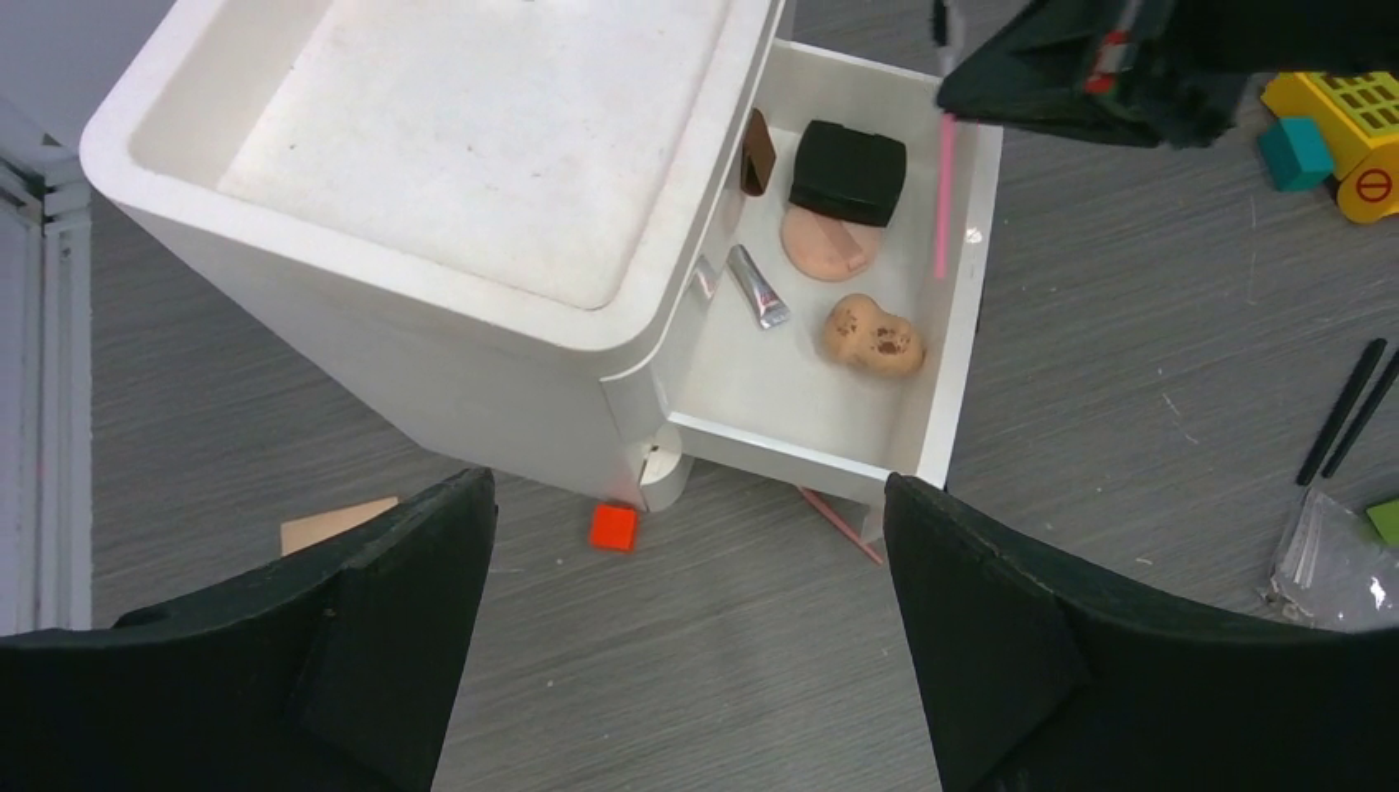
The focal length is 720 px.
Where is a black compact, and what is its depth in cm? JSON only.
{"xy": [852, 164], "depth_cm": 42.5}
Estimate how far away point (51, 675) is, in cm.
4.8
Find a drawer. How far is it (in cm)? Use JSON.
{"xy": [794, 419], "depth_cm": 39.9}
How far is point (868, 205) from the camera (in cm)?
41.5
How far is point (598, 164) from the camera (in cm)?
27.1
